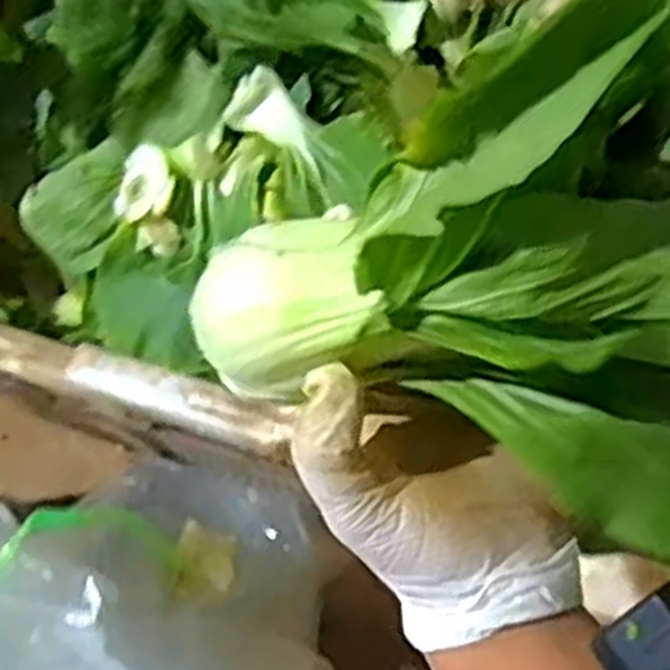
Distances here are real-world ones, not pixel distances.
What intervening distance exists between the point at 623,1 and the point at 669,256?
0.070 meters

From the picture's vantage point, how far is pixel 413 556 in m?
0.312

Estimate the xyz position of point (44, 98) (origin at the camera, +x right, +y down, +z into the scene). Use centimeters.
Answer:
(-22.0, -18.1, 78.5)

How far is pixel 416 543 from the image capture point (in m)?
0.312

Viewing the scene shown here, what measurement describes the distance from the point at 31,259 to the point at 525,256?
616 mm

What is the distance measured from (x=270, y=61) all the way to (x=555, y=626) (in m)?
0.540

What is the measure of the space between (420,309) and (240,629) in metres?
0.425

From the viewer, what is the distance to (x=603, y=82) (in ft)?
0.746

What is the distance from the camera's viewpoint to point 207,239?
0.734 metres

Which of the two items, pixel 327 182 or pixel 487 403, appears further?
pixel 327 182

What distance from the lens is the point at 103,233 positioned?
0.778 metres

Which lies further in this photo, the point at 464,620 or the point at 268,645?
the point at 268,645

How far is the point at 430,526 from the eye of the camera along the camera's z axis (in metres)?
0.314

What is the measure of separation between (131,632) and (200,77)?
0.399 meters

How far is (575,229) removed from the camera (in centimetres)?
26.3

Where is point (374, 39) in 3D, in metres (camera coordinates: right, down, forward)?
(0.030, -0.219, 0.739)

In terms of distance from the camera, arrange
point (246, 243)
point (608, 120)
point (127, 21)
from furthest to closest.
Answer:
point (127, 21), point (246, 243), point (608, 120)

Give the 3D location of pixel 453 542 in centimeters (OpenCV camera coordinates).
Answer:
(3.8, 6.5, 31.5)

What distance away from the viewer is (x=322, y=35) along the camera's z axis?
28.17 inches

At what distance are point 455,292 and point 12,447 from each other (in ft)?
2.475

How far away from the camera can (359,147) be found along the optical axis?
0.727 metres

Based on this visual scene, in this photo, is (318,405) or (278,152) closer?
(318,405)

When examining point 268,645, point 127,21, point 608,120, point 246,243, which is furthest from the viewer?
point 127,21
